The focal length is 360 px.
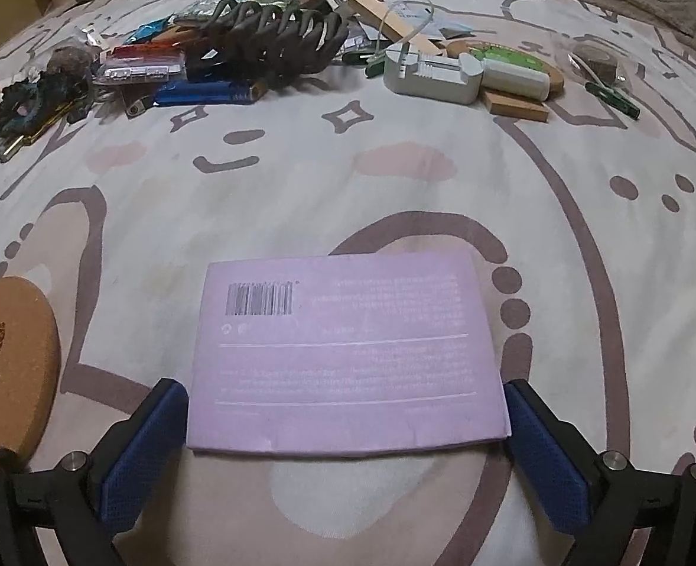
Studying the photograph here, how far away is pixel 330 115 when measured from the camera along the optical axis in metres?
0.186

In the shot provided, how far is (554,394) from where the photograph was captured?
3.96 inches

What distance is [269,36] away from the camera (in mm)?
180

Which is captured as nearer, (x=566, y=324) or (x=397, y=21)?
(x=566, y=324)

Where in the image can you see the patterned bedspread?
(282, 191)

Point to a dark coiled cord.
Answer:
[276, 32]

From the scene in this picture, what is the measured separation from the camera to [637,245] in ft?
0.439

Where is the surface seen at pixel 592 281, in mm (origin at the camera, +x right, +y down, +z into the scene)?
(99, 0, 124)

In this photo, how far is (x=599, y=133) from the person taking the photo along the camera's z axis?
18.8 centimetres

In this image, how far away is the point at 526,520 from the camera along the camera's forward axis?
80mm

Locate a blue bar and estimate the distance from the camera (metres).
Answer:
[205, 94], 0.204 metres

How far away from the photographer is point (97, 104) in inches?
9.21

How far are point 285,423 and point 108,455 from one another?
0.049 m

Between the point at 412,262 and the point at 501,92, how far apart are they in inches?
6.26

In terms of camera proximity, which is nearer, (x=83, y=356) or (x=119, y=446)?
(x=119, y=446)

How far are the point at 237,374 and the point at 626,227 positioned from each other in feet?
0.595

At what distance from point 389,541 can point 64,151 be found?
29.8cm

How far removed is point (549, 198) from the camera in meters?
0.149

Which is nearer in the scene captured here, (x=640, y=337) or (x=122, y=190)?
(x=640, y=337)

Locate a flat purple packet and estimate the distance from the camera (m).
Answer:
[347,351], 0.105 m

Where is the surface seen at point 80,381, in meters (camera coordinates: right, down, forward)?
(-0.098, 0.036, 0.104)
